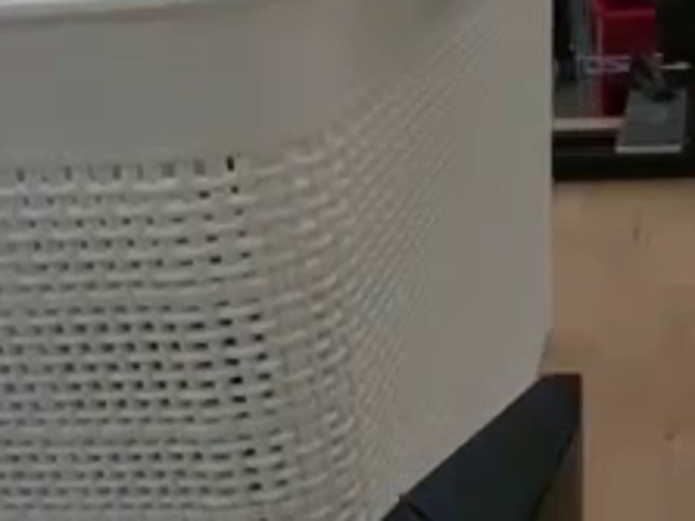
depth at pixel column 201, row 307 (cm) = 18.0
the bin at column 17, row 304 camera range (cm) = 18.9
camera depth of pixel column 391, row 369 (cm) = 22.1
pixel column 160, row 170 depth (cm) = 17.2
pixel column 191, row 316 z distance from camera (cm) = 18.2
